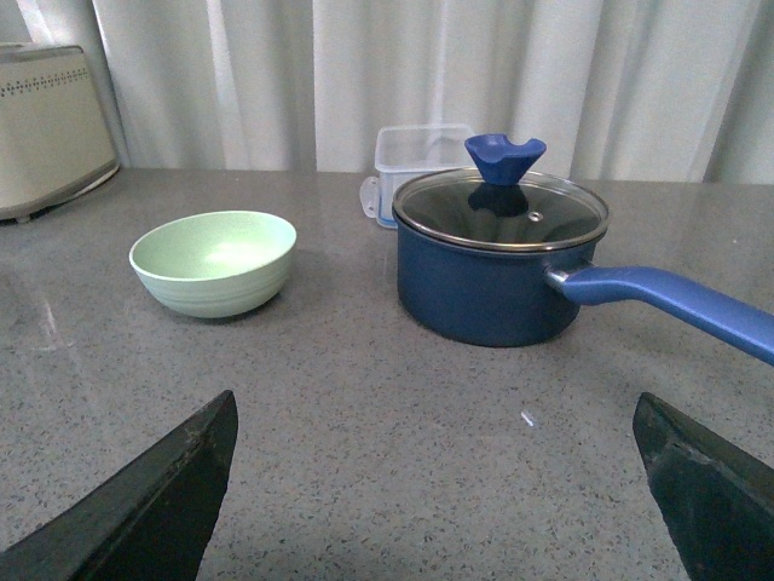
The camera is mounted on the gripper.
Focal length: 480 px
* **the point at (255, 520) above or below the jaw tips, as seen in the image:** below
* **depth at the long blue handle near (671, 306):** 25 cm
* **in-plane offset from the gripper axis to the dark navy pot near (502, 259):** right: 7 cm, then down: 7 cm
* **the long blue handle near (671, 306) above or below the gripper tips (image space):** above
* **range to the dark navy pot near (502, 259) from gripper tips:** 23 cm
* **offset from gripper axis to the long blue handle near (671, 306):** right: 14 cm, then down: 6 cm
